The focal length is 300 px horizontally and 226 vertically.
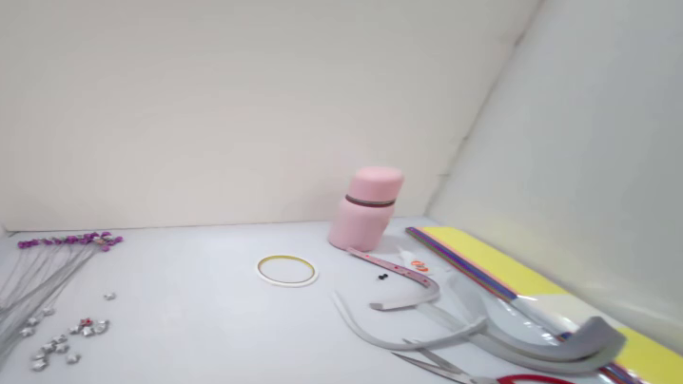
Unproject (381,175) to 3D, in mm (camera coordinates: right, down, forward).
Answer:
(48, -25, 478)

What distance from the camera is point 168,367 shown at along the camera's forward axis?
0.693 feet

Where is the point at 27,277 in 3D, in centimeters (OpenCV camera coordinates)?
(-41.1, 13.9, 26.6)

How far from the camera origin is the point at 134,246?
394mm

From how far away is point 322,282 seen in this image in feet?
1.351

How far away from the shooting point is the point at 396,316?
37.5cm

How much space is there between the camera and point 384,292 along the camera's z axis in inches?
16.41

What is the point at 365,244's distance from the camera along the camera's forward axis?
0.523 metres

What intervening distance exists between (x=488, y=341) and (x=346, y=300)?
149 millimetres

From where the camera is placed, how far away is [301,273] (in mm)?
422

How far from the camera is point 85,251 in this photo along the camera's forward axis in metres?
0.355

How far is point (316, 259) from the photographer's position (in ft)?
1.530

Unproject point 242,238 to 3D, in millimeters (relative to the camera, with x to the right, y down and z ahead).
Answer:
(-155, 99, 487)

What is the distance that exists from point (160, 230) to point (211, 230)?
95mm
